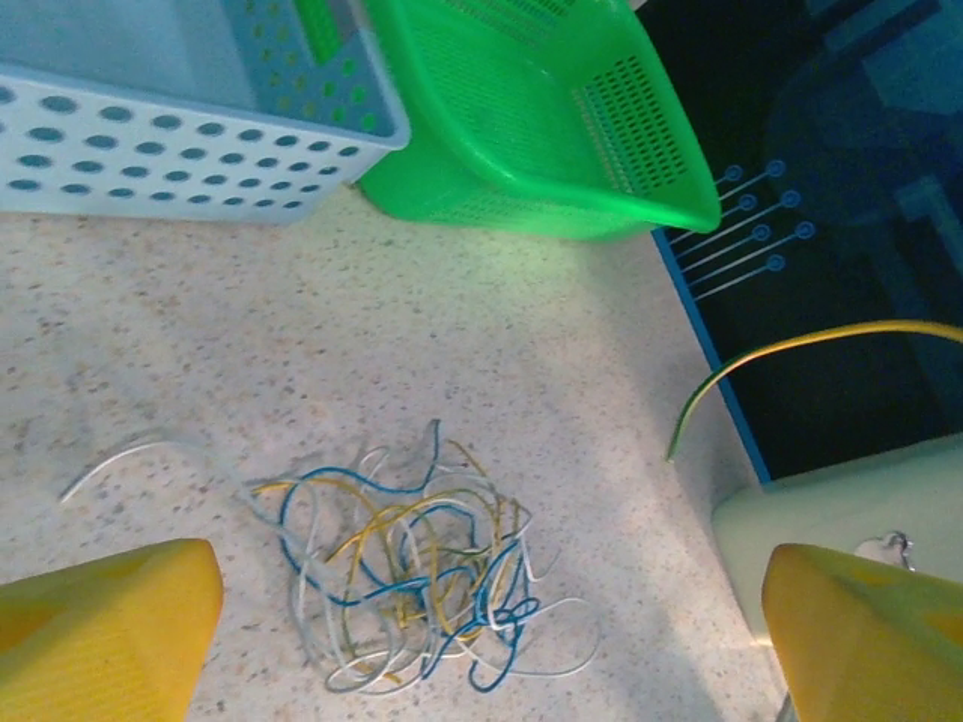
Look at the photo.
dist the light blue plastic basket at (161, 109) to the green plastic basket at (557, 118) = 17.6 inches
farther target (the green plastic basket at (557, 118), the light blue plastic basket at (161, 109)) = the green plastic basket
